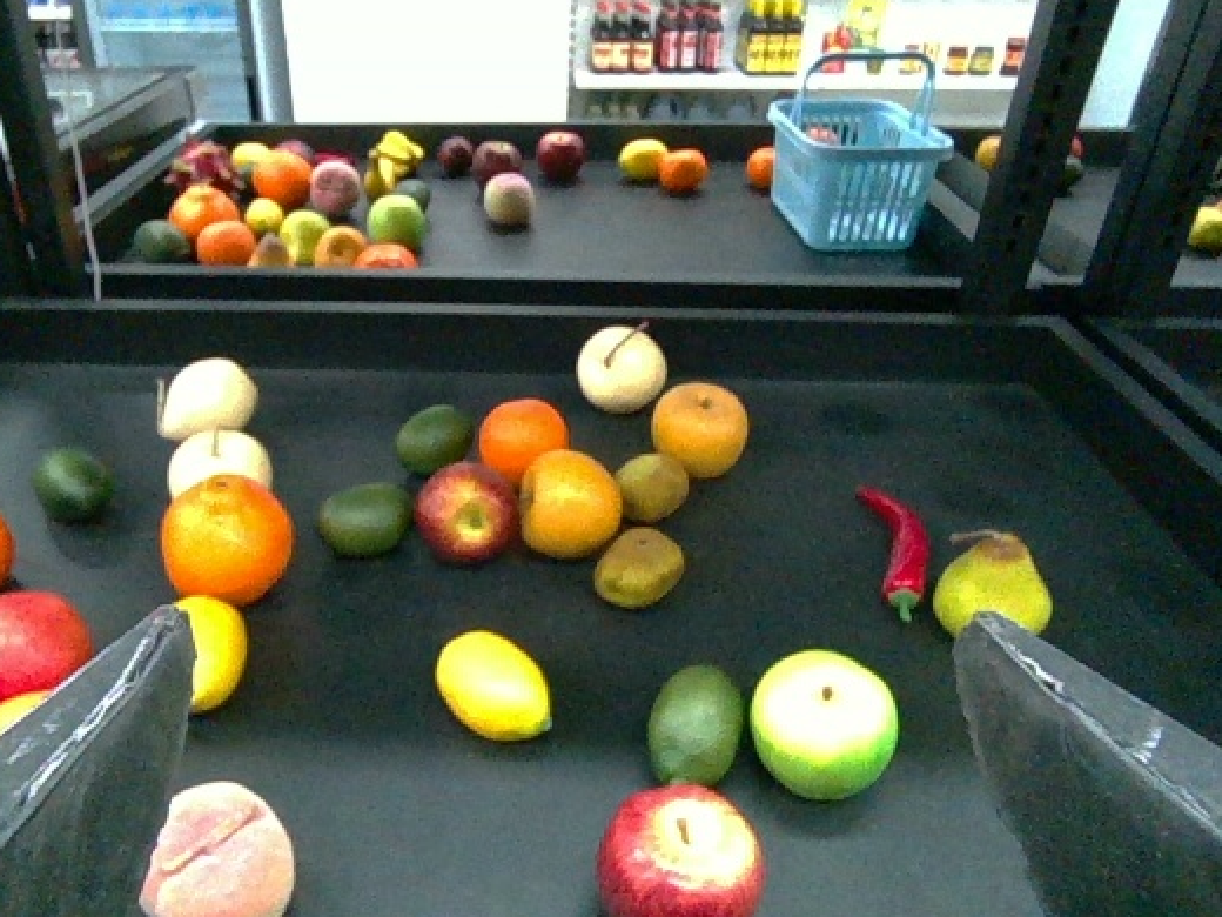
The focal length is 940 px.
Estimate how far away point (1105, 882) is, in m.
0.079
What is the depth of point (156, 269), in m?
1.116
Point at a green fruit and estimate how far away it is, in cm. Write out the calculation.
Pixel: (696, 715)
Edges: (650, 721), (744, 726)
Size in pixels = √((744 − 650)² + (726 − 721)²) = 94 px
Actual size ≈ 5.7 cm
Depth = focal length × actual size ÷ size in pixels = 940 × 5.7 ÷ 94 = 57.0 cm
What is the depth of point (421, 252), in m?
1.361
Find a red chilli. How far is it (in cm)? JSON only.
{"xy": [905, 574], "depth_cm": 71.4}
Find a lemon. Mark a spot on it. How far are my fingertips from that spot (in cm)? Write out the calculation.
Where the fingertips would meet: at (565, 644), depth ≈ 10.0 cm
Lemon: at (494, 687), depth ≈ 59.7 cm
Forward = object depth − fingertip depth = 59.7 − 10.0 = 49.7 cm
Right of the fingertips ≈ -0.6 cm
Down from the fingertips ≈ 13.9 cm
Distance = √(forward² + right² + down²) = √(49.7² + (-0.6)² + 13.9²) = 51.6 cm
